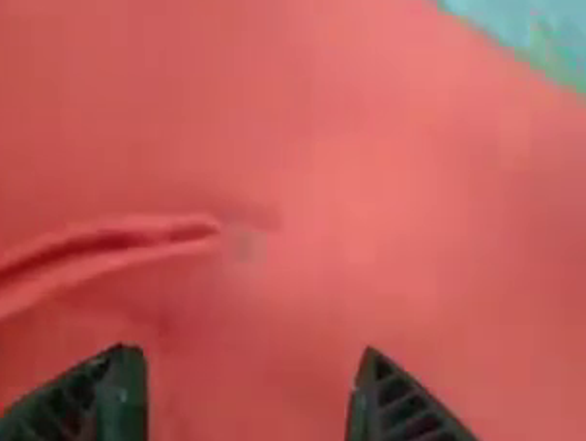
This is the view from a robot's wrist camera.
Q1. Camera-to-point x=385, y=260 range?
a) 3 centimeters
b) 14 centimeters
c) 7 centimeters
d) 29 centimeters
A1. b) 14 centimeters

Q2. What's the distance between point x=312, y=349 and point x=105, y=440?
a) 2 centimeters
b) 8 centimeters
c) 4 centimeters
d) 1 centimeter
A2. c) 4 centimeters

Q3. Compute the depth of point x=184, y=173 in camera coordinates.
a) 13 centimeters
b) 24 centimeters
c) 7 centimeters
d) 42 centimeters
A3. a) 13 centimeters

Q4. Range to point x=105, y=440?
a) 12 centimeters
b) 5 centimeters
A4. a) 12 centimeters

